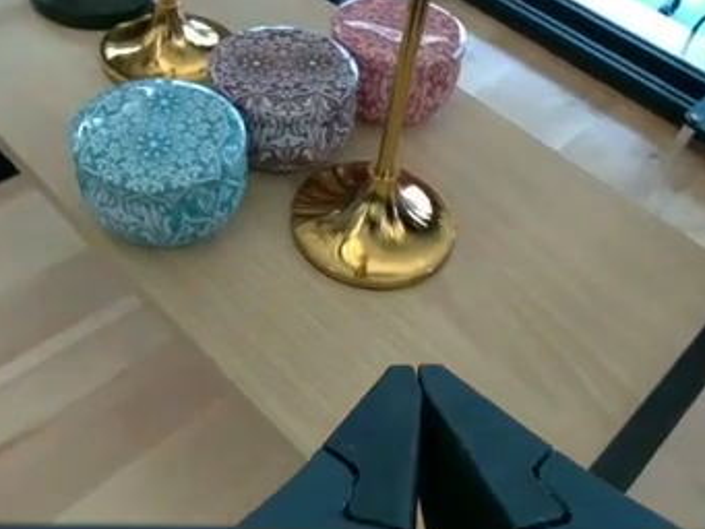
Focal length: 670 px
Operator: How much distance separates the camera from the pink cup near (439, 69)?
Robot: It's 11.6 inches away.
Operator: Which of these is closer to the viewer: the blue cup near (158, 160) or the purplish cup near (288, 96)?
Robot: That's the blue cup.
Operator: What is the distance between the camera and the gold holder near (375, 226)?
Robot: Roughly 10.0 inches from the viewpoint.
Operator: Say the depth of the surface at (406, 451).
Robot: About 2.9 inches.
